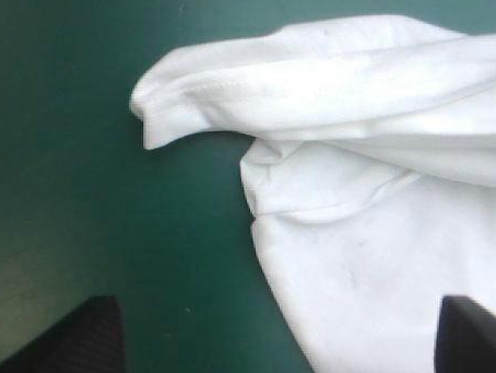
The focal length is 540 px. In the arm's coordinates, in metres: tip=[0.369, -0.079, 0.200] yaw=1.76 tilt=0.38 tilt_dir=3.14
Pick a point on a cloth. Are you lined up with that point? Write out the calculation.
Cloth: at (427, 163)
Going straight down, the gripper lands at: (262, 265)
Offset right in the picture ≈ 0.074 m
Offset up in the picture ≈ 0.043 m
Picture right, in the arm's axes = (cos(yaw), sin(yaw)) = (cos(1.76), sin(1.76)) = (-0.188, 0.982)
Picture up, in the arm's axes = (-sin(yaw), cos(yaw)) = (-0.982, -0.188)
Move = offset right * picture right + offset up * picture up = 0.074 * (-0.188, 0.982) + 0.043 * (-0.982, -0.188) = (-0.056, 0.065) m
New position = tip + move = (0.369, -0.079) + (-0.056, 0.065) = (0.313, -0.014) m
Distance to move = sqrt((-0.056)^2 + 0.065^2) = 0.086 m
Lined up (within 0.02 m)? 0.086 >= 0.02, so no
